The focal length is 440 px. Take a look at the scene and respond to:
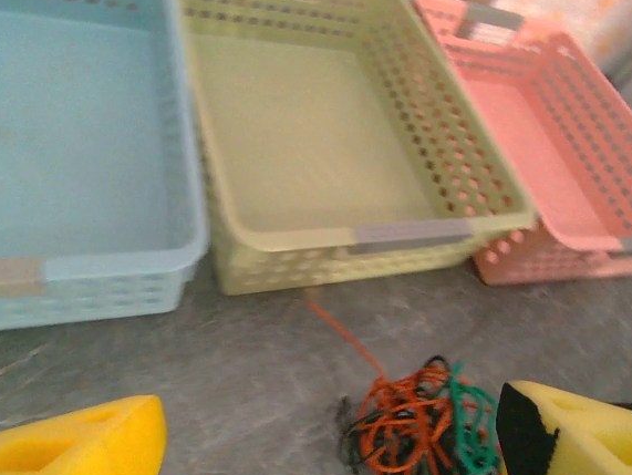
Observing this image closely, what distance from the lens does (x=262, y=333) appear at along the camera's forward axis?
0.27 m

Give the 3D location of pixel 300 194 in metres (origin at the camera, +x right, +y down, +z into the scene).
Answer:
(-0.012, -0.033, 0.339)

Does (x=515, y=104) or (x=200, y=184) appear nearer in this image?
(x=200, y=184)

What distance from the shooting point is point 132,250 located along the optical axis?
270 mm

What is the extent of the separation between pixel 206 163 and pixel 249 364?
11.9 cm

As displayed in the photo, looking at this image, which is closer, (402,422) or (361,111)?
(402,422)

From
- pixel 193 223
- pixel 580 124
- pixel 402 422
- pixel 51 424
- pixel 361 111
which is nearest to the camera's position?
pixel 51 424

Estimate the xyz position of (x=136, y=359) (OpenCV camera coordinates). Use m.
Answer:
(-0.099, 0.067, 0.241)

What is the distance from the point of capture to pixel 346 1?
0.43 meters

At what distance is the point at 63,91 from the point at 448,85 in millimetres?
296

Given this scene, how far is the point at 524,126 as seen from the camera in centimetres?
50.3

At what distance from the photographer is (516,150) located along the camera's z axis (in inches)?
18.56

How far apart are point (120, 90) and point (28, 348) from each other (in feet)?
0.67

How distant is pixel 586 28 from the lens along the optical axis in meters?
0.64

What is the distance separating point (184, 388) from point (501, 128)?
1.396ft

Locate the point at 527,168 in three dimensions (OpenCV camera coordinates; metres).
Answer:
(0.226, -0.073, 0.459)

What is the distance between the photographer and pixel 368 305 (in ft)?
1.01

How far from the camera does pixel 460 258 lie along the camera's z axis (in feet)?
1.10

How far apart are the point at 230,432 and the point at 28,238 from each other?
0.530 ft

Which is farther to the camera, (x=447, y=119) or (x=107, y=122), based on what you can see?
(x=447, y=119)

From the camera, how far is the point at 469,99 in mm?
340

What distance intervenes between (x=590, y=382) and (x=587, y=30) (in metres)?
0.55

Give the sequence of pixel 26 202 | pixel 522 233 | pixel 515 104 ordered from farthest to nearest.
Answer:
pixel 515 104, pixel 522 233, pixel 26 202
